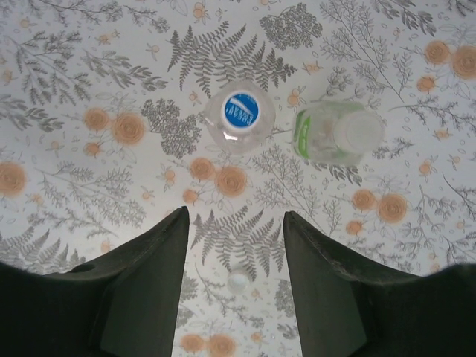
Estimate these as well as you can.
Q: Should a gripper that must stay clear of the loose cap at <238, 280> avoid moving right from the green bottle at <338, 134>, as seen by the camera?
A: No.
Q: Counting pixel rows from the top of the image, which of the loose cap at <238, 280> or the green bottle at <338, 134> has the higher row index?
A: The loose cap.
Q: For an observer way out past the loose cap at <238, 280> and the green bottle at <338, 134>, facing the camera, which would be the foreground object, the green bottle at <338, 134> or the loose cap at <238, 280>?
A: The loose cap.
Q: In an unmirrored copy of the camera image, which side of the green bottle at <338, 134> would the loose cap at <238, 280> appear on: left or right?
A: Left.
